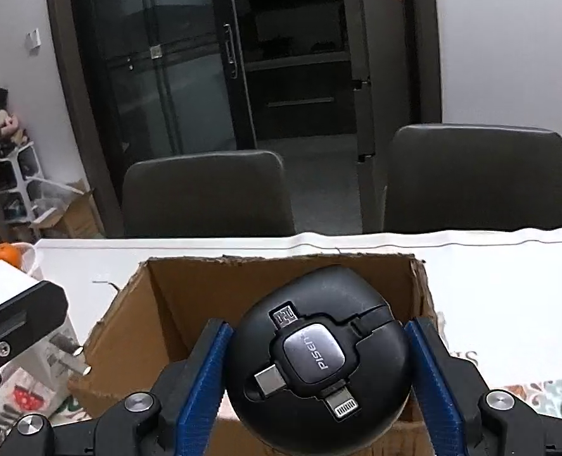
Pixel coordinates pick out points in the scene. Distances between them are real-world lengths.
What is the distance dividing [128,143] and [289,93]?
72.59 inches

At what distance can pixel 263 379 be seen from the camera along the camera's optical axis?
96mm

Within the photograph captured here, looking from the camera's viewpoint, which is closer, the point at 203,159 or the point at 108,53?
the point at 203,159

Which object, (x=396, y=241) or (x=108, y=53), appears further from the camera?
(x=108, y=53)

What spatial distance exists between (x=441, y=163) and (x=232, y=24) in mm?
1025

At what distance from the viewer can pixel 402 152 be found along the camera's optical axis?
2.362ft

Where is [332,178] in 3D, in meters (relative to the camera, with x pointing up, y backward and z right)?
(0.328, -2.570, 0.343)

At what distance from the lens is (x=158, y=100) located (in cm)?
156.7

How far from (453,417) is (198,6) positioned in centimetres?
158.4

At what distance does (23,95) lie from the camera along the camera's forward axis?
155.5 centimetres

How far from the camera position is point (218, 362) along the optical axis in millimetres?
101

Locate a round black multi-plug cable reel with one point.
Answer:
(318, 369)

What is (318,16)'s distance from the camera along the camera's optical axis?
9.692 ft

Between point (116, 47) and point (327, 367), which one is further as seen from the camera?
point (116, 47)

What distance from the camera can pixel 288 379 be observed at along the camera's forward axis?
9.4 cm

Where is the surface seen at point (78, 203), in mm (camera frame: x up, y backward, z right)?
(115, -1683, -969)

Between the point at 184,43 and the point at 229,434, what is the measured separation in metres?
1.531

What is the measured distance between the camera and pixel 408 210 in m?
0.732
